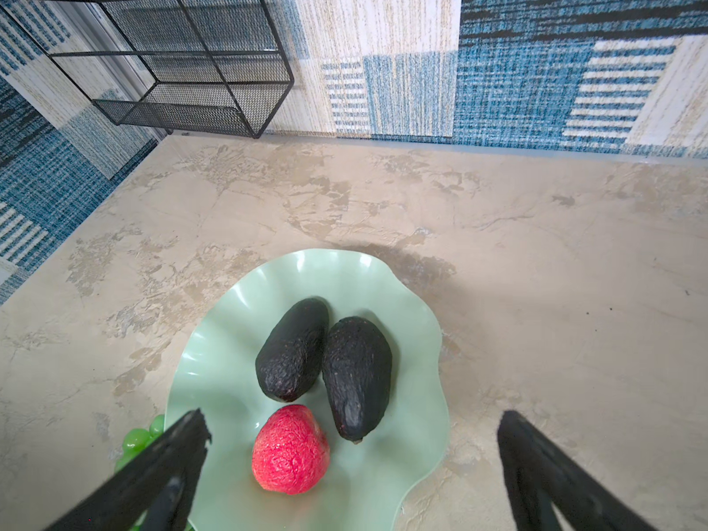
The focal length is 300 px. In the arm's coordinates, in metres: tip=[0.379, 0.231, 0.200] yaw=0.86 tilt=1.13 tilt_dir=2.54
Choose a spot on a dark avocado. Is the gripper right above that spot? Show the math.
Dark avocado: pixel (287, 363)
Where the gripper would land: (393, 471)
Offset right in the picture ≈ -0.084 m
Offset up in the picture ≈ 0.074 m
Picture right, in the arm's axes = (cos(yaw), sin(yaw)) = (cos(0.86), sin(0.86)) = (0.652, 0.758)
Picture up, in the arm's axes = (-sin(yaw), cos(yaw)) = (-0.758, 0.652)
Move = offset right * picture right + offset up * picture up = -0.084 * (0.652, 0.758) + 0.074 * (-0.758, 0.652) = (-0.111, -0.015) m
Target = tip + move = (0.379, 0.231) + (-0.111, -0.015) = (0.268, 0.216) m
Distance to move = sqrt((-0.111)^2 + (-0.015)^2) = 0.112 m
Lined up (within 0.02 m)? 0.112 >= 0.02, so no
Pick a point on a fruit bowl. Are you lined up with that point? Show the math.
Fruit bowl: pixel (376, 469)
Where the gripper would land: (393, 471)
Offset right in the picture ≈ -0.014 m
Offset up in the picture ≈ 0.002 m
Picture right, in the arm's axes = (cos(yaw), sin(yaw)) = (cos(0.86), sin(0.86)) = (0.652, 0.758)
Picture up, in the arm's axes = (-sin(yaw), cos(yaw)) = (-0.758, 0.652)
Move = offset right * picture right + offset up * picture up = -0.014 * (0.652, 0.758) + 0.002 * (-0.758, 0.652) = (-0.011, -0.009) m
Target = tip + move = (0.379, 0.231) + (-0.011, -0.009) = (0.368, 0.222) m
Distance to move = sqrt((-0.011)^2 + (-0.009)^2) = 0.014 m
Lined up (within 0.02 m)? 0.014 < 0.02, so yes
